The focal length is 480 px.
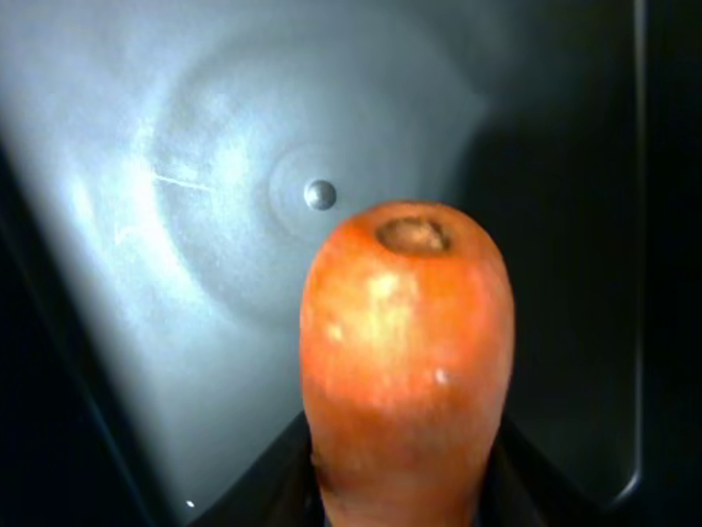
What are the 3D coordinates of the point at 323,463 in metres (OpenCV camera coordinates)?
(-0.004, 0.032, 0.077)

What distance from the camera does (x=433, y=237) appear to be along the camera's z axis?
2.74 inches

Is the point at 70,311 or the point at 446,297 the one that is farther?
the point at 70,311

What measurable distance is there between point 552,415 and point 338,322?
105 millimetres

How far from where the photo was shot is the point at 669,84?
103mm

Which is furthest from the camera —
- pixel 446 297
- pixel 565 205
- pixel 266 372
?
pixel 266 372

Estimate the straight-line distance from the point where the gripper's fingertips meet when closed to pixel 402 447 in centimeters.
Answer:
3.1

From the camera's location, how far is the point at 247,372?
14.3 cm

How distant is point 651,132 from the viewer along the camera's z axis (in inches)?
4.33

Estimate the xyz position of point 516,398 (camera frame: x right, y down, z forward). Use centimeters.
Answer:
(5.1, 4.1, 14.0)

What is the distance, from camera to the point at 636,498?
144 mm

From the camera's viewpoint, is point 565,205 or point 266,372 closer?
point 565,205

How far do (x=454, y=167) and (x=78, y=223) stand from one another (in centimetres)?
9.9

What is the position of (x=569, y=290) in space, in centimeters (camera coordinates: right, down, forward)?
(6.1, 0.8, 12.6)

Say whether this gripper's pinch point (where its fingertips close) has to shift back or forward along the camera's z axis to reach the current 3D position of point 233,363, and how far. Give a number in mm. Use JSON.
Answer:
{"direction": "forward", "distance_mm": 47}

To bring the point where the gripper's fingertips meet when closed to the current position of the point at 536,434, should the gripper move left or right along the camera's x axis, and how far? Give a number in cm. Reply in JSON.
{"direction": "right", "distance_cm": 4.9}

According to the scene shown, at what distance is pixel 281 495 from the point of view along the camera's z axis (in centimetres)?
6.5

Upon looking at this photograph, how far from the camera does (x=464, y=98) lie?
4.44 inches

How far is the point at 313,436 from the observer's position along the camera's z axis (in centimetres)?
7.9

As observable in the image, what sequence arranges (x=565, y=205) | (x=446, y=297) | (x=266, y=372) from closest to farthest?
(x=446, y=297) → (x=565, y=205) → (x=266, y=372)

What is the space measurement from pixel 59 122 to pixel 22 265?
0.130 feet

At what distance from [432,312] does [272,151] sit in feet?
0.241

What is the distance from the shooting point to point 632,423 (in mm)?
140

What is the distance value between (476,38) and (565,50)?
2.1 centimetres

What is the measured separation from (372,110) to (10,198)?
9.4 centimetres

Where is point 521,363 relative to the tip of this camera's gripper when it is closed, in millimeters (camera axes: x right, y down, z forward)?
(41, -4, 41)

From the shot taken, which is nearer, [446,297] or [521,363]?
[446,297]
